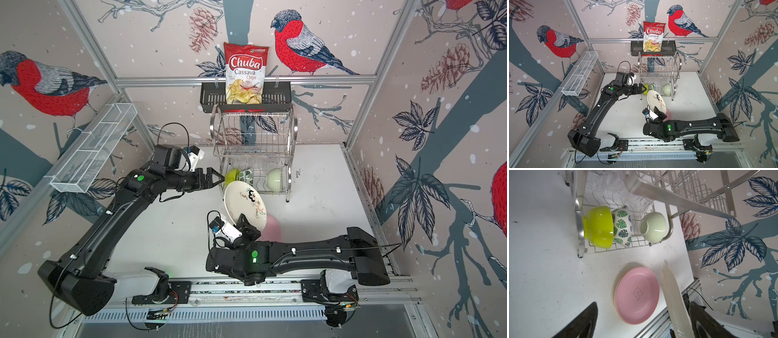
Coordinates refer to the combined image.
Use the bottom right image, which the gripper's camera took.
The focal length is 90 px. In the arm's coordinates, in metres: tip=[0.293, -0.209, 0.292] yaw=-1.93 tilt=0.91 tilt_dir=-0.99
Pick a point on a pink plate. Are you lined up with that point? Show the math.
Pink plate: at (636, 294)
Where the gripper would land if it went straight down: (590, 284)
Error right in the image ≈ 0.175 m
Error up in the image ≈ -0.045 m
Image right, in the arm's axes = (cos(yaw), sin(yaw)) = (cos(-1.93), sin(-1.93)) = (-0.352, -0.936)
Image up, in the arm's axes = (-sin(yaw), cos(yaw)) = (0.936, -0.352)
Move = error right · image right + error up · image up = 0.175 · (-0.352, -0.936) + (-0.045) · (0.936, -0.352) = (-0.104, -0.148) m
Goal = tip + move = (0.293, -0.209) + (-0.104, -0.148) = (0.189, -0.357) m
Length of the move = √((-0.104)² + (-0.148)²) = 0.181 m
Lined up (within 0.02 m)? 0.181 ≥ 0.02, so no
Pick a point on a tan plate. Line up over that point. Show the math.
Tan plate: at (616, 296)
Where the gripper would land if it went straight down: (590, 284)
Error right in the image ≈ 0.084 m
Error up in the image ≈ -0.040 m
Image right, in the arm's axes = (cos(yaw), sin(yaw)) = (cos(-1.93), sin(-1.93)) = (-0.352, -0.936)
Image up, in the arm's axes = (-sin(yaw), cos(yaw)) = (0.936, -0.352)
Move = error right · image right + error up · image up = 0.084 · (-0.352, -0.936) + (-0.040) · (0.936, -0.352) = (-0.067, -0.065) m
Goal = tip + move = (0.293, -0.209) + (-0.067, -0.065) = (0.226, -0.274) m
Length of the move = √((-0.067)² + (-0.065)²) = 0.093 m
Already lined up (within 0.02 m)? 0.093 ≥ 0.02, so no
